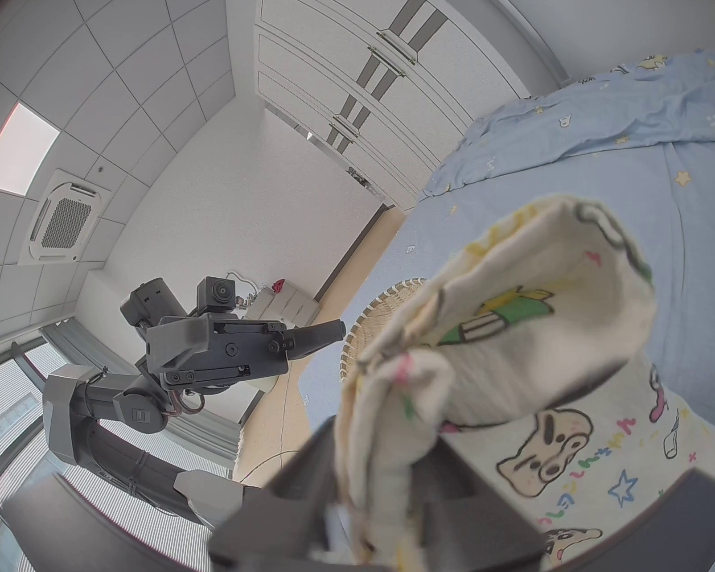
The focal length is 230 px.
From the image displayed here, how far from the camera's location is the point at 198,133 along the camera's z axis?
2622 millimetres

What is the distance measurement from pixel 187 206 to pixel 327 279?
232.9 centimetres

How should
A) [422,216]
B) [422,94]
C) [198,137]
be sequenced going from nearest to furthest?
[422,216] < [422,94] < [198,137]

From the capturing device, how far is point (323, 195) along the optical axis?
3.314 m

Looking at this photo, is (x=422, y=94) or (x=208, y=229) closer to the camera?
(x=422, y=94)

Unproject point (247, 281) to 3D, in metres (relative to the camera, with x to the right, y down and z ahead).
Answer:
(-1.561, -0.064, 3.097)

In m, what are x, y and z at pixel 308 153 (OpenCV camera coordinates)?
(-0.744, -1.972, 3.155)

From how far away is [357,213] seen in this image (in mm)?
3500

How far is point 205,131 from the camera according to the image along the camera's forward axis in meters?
2.656

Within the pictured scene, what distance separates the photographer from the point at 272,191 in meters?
3.102

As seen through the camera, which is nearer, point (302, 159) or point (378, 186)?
point (378, 186)

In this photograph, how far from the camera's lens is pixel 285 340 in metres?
0.195

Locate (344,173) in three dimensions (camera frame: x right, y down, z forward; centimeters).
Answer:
(-20.3, -171.6, 334.5)

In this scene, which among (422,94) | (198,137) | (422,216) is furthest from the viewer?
(198,137)

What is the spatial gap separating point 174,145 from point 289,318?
291.1cm

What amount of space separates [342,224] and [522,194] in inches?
124.18

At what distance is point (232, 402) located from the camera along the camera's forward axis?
9.707 feet

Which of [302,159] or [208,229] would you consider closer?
[208,229]

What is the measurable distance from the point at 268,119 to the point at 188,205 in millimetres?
1710

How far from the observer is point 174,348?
8.9 cm

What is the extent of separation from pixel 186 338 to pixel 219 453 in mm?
3544

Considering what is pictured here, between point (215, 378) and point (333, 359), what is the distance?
0.618 meters

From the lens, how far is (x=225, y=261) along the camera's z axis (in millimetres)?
3007
